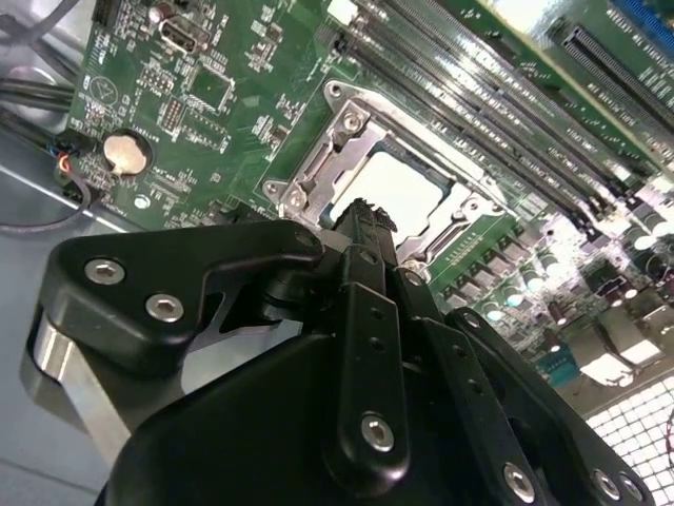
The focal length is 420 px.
[request] the spot at pixel (193,16) further from lens than the spot at pixel (205,401)
Answer yes or no.
[reply] Yes.
[request] Distance of the spot at pixel (526,347) from the lens (inches)?
[reply] ~10.0 inches.
[request] which is deeper the spot at pixel (415,31) or the spot at pixel (420,386)
[reply] The spot at pixel (415,31).
[request] Please report the distance between the lens and the spot at pixel (33,271). (in inches)
[reply] ~7.0 inches.
